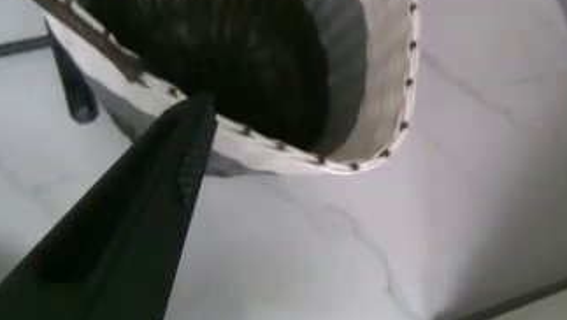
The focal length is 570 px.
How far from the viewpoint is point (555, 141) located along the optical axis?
1.106 m

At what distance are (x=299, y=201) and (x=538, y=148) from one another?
0.507 m

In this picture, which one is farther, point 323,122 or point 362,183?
point 362,183

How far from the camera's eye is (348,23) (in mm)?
753

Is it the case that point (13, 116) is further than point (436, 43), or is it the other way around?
point (436, 43)

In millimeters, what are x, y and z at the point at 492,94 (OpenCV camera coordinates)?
(422, -132, 1097)

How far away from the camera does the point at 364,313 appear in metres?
0.964

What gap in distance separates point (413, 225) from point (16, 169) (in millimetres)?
636

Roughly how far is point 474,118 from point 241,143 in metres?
0.679

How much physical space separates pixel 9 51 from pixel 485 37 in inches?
33.60

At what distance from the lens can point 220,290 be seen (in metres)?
0.932

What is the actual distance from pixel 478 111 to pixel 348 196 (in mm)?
324

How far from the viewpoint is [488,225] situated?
3.402 ft

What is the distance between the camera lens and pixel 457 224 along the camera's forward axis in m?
1.026

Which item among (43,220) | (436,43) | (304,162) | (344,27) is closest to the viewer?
(304,162)

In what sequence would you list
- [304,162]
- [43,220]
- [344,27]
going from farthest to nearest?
[43,220] > [344,27] > [304,162]

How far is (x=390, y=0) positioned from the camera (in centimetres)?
63.1

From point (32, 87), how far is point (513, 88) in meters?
0.867

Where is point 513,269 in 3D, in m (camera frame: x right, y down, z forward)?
(0.432, 0.209, 1.030)

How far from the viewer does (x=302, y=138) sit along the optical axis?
35.41 inches

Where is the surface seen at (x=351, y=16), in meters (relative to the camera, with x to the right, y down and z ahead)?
(0.091, -0.189, 0.738)

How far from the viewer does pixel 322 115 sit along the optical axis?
856 mm

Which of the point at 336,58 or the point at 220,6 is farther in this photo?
the point at 220,6
